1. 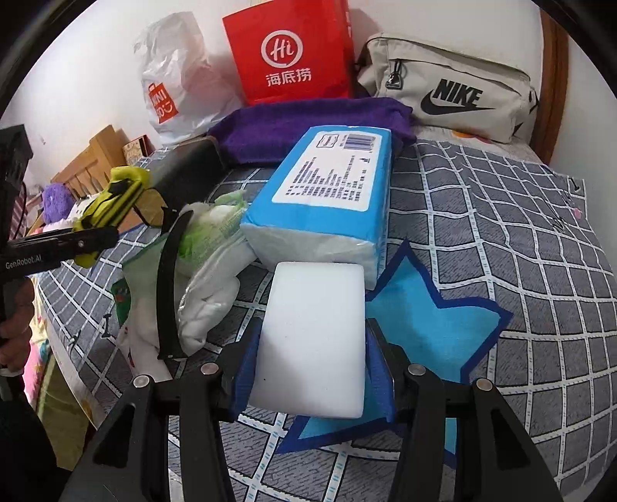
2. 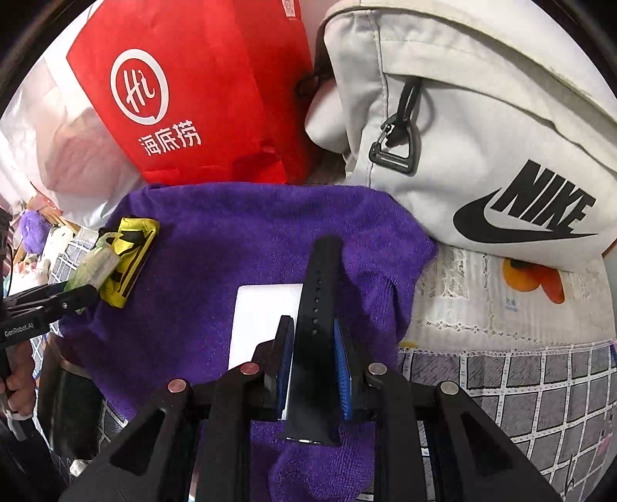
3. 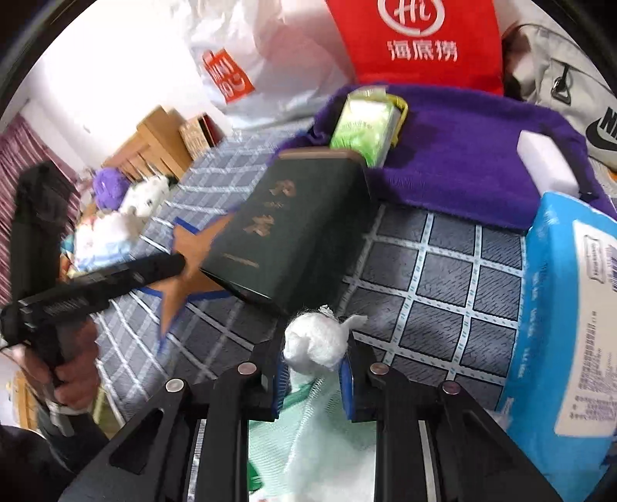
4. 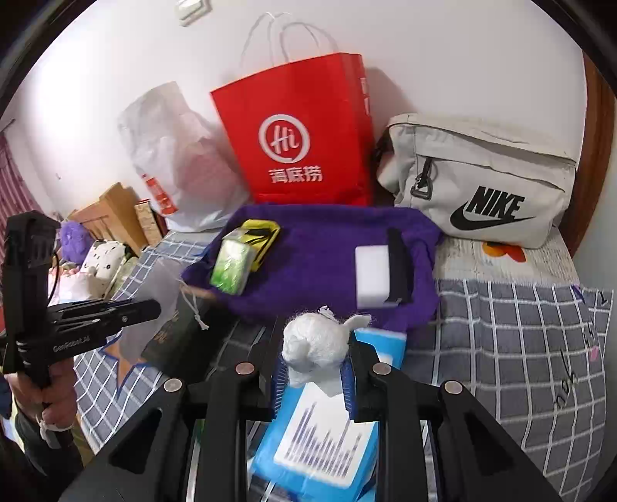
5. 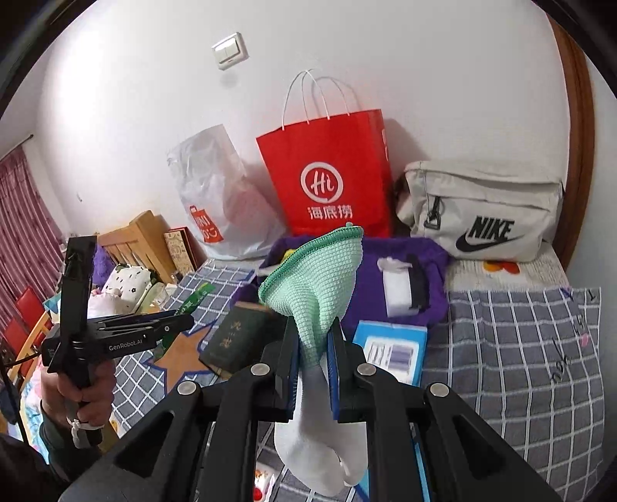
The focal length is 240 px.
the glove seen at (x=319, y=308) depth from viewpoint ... 11 centimeters
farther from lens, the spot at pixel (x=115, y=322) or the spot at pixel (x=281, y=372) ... the spot at pixel (x=115, y=322)
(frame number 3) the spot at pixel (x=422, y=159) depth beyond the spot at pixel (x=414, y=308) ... 6 centimeters
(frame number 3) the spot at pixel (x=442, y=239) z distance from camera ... 16 centimeters
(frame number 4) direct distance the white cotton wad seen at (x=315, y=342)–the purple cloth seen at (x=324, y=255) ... 27 centimeters
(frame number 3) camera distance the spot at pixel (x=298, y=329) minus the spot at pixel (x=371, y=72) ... -16 centimeters
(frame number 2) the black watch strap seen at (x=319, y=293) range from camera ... 12 centimeters
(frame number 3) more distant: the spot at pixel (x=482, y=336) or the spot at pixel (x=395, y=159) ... the spot at pixel (x=395, y=159)
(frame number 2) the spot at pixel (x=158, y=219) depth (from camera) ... 23 centimeters
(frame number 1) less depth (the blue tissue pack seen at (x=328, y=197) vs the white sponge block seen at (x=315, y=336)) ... the white sponge block
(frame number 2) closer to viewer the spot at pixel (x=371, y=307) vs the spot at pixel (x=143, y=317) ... the spot at pixel (x=371, y=307)
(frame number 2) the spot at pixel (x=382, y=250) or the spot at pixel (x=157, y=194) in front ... the spot at pixel (x=382, y=250)
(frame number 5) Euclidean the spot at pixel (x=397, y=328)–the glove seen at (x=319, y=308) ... 19 centimeters
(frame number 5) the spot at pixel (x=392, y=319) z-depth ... 34 centimeters
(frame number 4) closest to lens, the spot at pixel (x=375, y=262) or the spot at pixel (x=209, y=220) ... the spot at pixel (x=375, y=262)
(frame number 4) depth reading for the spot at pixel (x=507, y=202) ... 24 centimeters
